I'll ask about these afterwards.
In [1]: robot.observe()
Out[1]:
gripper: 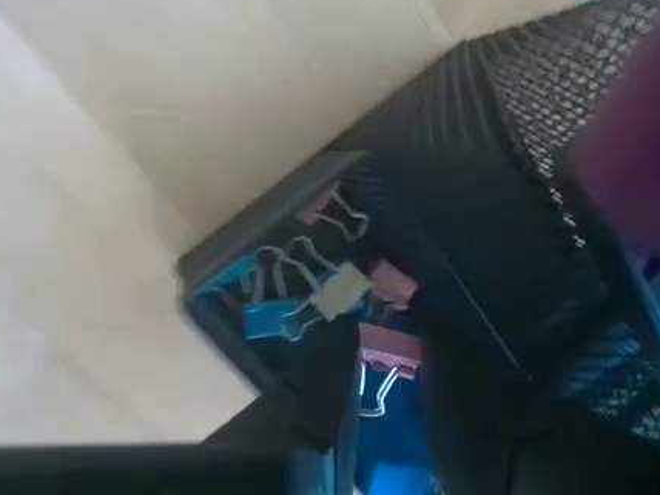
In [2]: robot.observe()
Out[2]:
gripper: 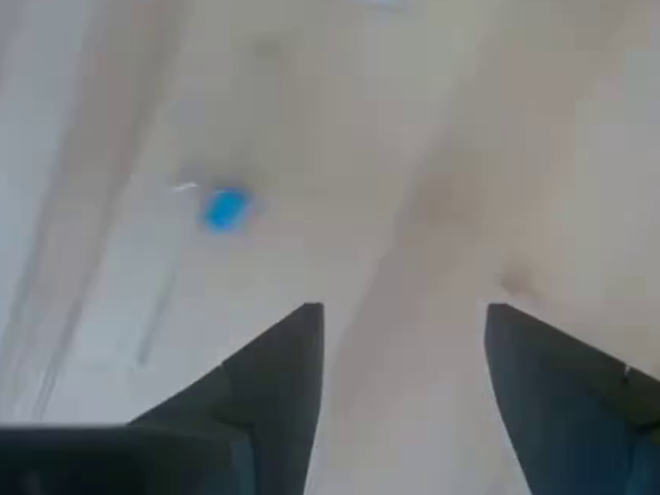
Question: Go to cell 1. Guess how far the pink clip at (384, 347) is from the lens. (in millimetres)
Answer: 104

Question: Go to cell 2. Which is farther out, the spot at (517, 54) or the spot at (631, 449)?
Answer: spot at (517, 54)

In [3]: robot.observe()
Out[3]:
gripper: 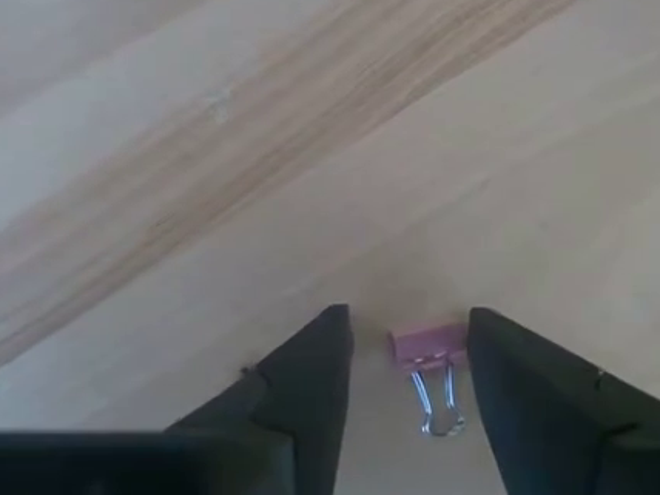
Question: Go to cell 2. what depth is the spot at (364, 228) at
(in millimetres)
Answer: 177

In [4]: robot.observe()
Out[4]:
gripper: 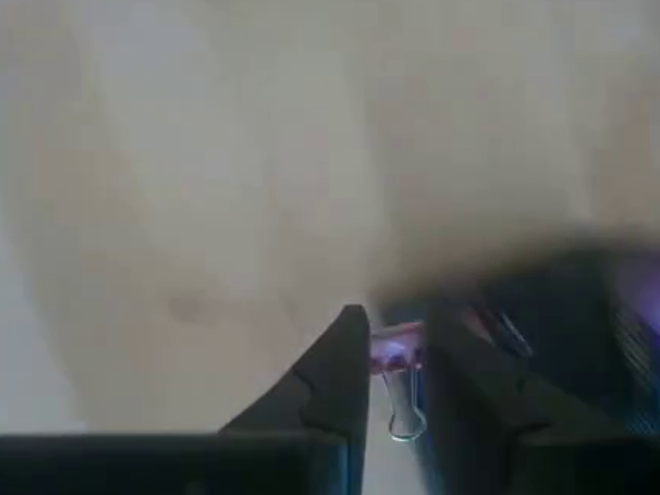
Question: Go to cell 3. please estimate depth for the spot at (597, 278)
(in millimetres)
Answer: 102

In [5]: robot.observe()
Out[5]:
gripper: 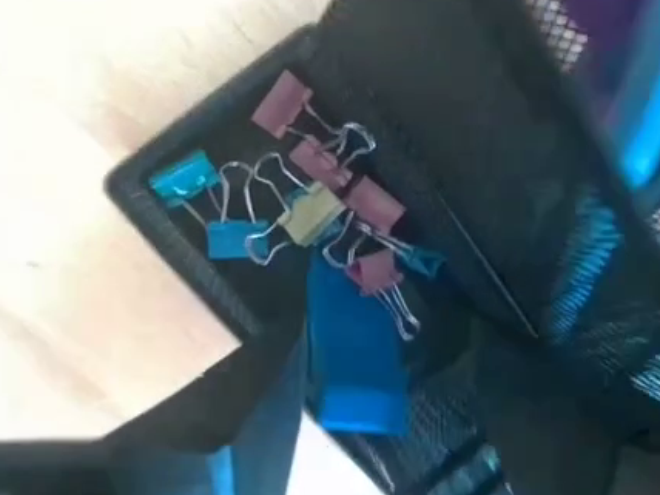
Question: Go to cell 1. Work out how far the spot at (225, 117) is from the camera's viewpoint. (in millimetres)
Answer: 132

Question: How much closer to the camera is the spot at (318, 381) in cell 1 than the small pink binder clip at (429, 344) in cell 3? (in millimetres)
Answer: 30

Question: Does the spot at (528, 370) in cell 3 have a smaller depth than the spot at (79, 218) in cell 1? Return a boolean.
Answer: True

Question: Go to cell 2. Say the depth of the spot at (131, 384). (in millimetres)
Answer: 187

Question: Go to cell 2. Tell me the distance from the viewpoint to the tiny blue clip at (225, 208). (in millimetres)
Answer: 174

